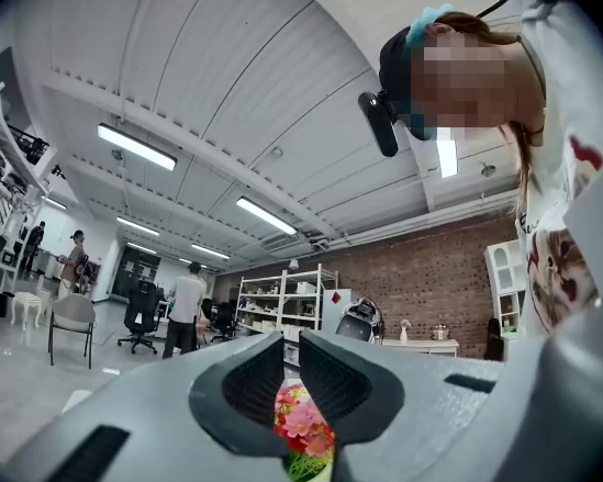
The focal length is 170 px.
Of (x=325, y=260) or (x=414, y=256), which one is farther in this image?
(x=325, y=260)

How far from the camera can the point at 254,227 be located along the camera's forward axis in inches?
157.94

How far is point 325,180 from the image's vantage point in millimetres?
2473

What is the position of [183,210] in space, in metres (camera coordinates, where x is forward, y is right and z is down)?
(3.205, -2.627, -0.727)

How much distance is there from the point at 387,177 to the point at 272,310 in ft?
11.99

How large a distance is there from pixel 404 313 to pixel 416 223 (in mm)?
1515

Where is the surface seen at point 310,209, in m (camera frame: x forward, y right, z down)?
(3.172, 0.172, -0.614)

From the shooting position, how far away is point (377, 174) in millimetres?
2231

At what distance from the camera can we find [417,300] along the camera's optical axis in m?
2.34

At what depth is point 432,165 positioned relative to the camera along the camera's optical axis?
1889mm

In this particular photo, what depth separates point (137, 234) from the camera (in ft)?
13.18

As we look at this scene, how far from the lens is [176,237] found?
4574 mm

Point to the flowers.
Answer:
(303,422)

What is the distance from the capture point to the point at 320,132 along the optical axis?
1.75 meters

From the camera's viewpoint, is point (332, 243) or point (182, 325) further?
point (332, 243)

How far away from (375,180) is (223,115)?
7.215 ft

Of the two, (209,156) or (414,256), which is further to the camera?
(414,256)

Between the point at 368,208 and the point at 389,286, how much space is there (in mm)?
1461
